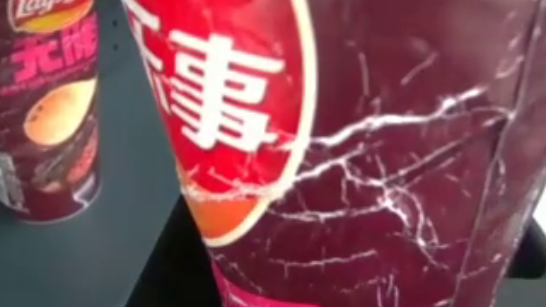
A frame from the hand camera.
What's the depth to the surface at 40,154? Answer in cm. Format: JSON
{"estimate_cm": 33}
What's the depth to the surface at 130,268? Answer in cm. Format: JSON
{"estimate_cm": 35}
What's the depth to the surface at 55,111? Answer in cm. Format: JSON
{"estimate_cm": 31}
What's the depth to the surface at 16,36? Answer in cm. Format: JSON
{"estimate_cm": 27}
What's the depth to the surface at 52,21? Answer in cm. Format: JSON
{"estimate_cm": 28}
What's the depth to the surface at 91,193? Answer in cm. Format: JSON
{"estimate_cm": 38}
